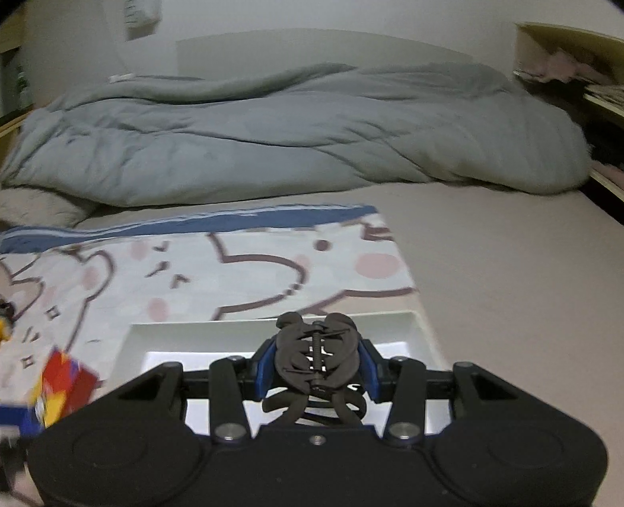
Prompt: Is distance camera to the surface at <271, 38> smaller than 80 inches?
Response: yes

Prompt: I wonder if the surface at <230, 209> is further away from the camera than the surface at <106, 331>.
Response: yes

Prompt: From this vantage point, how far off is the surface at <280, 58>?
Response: about 35.7 inches

